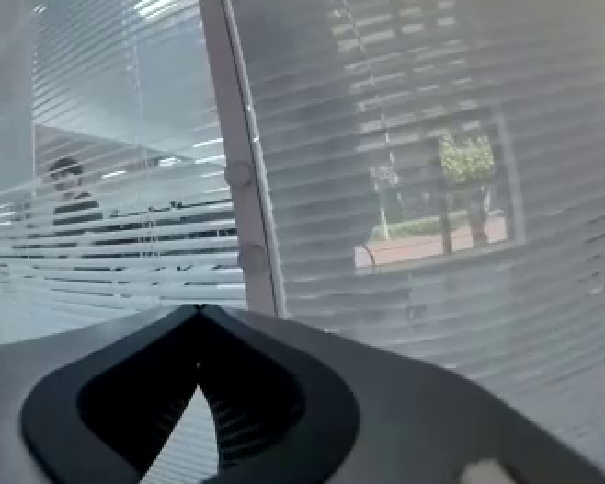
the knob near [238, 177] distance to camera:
11.0 in.
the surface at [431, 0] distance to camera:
8.6 in.
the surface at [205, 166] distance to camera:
11.1 in.
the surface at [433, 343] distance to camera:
11.4 in.
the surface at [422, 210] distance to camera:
10.4 in.
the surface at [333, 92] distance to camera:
9.9 in.
